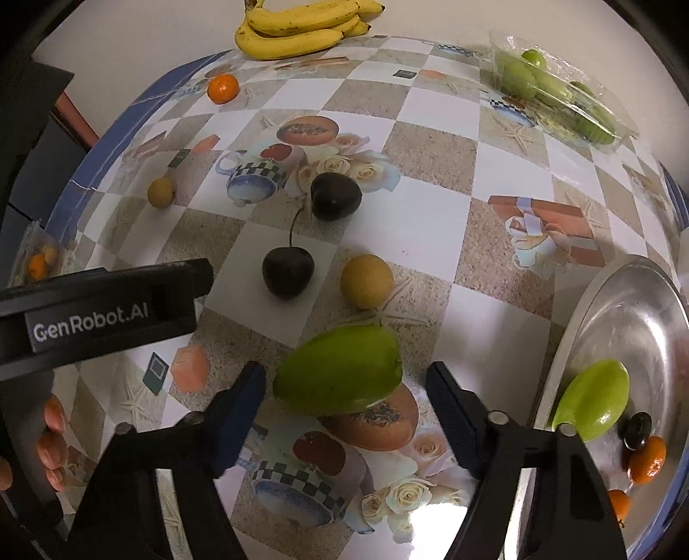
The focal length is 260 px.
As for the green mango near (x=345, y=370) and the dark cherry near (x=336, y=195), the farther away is the dark cherry.
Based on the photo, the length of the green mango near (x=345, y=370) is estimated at 5 cm.
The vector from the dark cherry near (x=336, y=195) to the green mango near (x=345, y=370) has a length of 9 cm.
